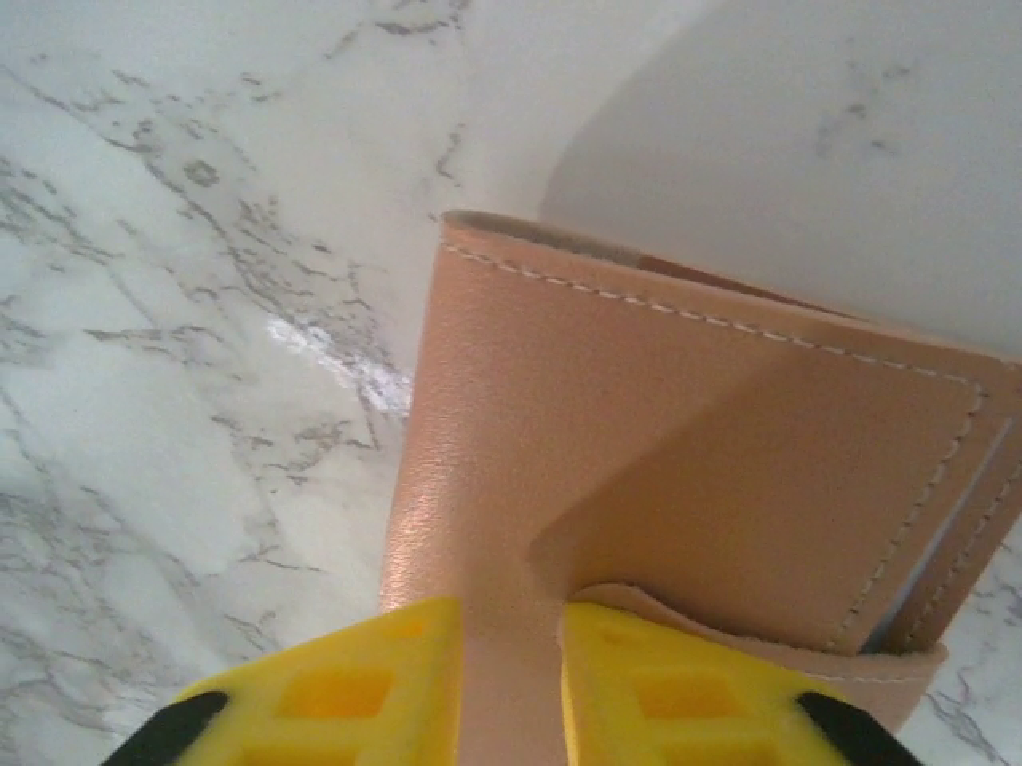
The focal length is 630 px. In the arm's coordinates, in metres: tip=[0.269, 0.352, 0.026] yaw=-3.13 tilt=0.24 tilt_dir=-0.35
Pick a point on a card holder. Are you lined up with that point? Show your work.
Card holder: pixel (671, 463)
Spot straight below the gripper: (514, 630)
Offset right in the picture ≈ 0.020 m
Offset up in the picture ≈ 0.031 m
Picture right, in the arm's axes = (cos(yaw), sin(yaw)) = (cos(-3.13), sin(-3.13)) = (-1.000, -0.012)
Picture up, in the arm's axes = (-sin(yaw), cos(yaw)) = (0.012, -1.000)
Move = offset right · picture right + offset up · picture up = 0.020 · (-1.000, -0.012) + 0.031 · (0.012, -1.000) = (-0.020, -0.031) m
New position = tip + move = (0.269, 0.352) + (-0.020, -0.031) = (0.249, 0.321) m
Distance to move = √((-0.020)² + (-0.031)²) = 0.037 m
Lined up (within 0.02 m)? 0.037 ≥ 0.02, so no
